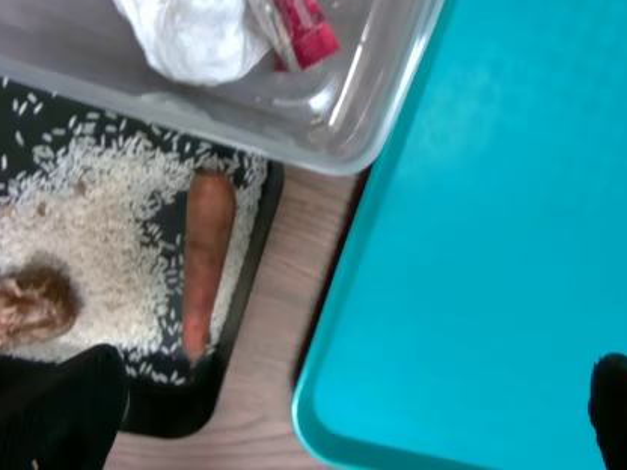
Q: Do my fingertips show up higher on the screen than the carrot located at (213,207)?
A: no
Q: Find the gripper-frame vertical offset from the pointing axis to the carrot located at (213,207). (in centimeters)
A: down by 5.2
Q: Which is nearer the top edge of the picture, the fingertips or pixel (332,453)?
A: the fingertips
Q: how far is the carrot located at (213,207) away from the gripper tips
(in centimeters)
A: 19.7
